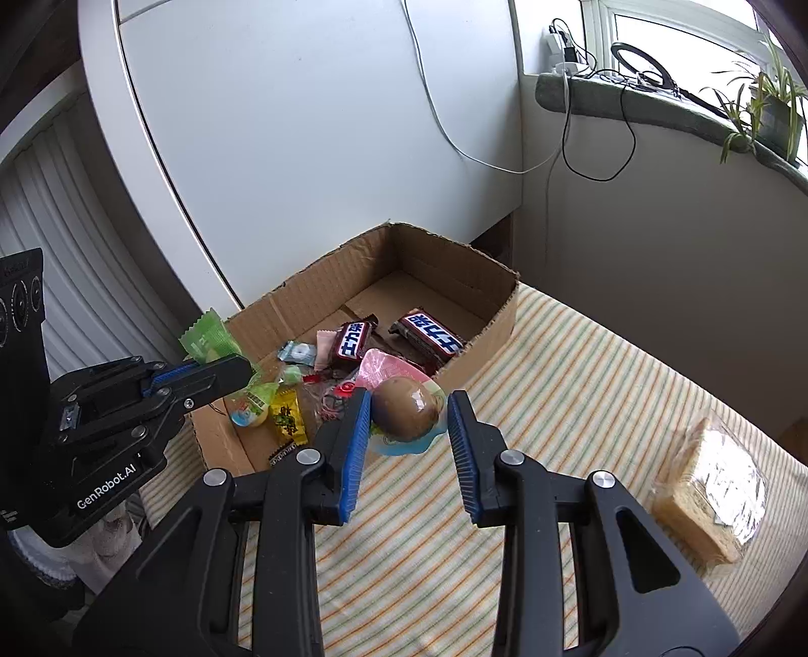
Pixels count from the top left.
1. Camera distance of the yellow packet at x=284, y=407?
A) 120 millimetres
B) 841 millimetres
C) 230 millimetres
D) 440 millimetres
C) 230 millimetres
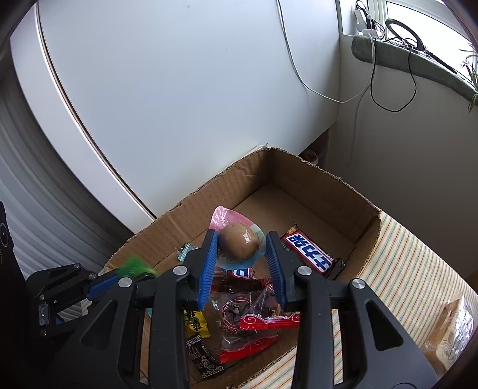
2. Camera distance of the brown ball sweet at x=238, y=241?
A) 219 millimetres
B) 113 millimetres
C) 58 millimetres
B) 113 millimetres
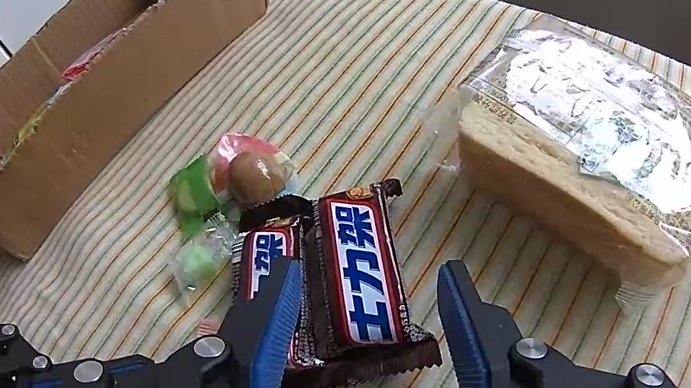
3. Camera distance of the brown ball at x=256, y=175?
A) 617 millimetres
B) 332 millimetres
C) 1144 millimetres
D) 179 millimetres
D) 179 millimetres
